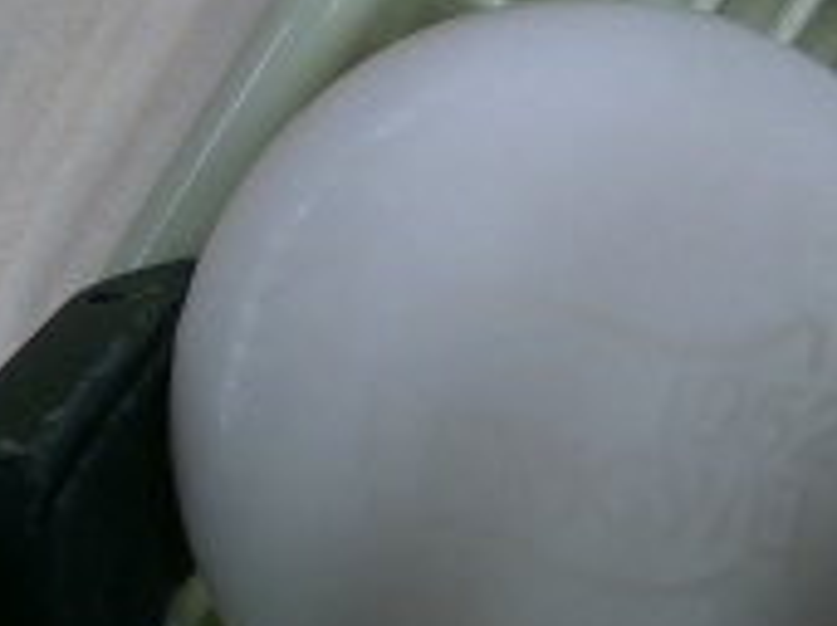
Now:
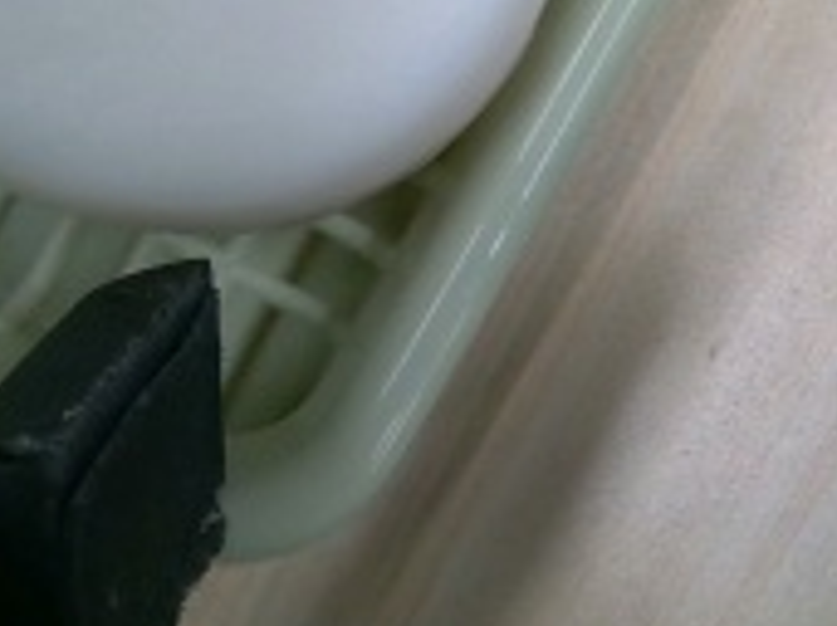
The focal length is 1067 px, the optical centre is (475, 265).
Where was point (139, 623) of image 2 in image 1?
on the gripper
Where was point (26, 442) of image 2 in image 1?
on the gripper
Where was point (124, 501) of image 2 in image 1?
on the gripper
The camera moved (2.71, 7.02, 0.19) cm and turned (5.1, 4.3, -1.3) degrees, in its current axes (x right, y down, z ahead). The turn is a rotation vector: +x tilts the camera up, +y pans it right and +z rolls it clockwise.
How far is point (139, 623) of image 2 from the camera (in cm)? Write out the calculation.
Match in image 1: it moves with the camera, so can't triangulate
Depth ≈ 7.8 cm
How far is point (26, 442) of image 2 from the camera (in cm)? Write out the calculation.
Match in image 1: it moves with the camera, so can't triangulate
Depth ≈ 6.7 cm
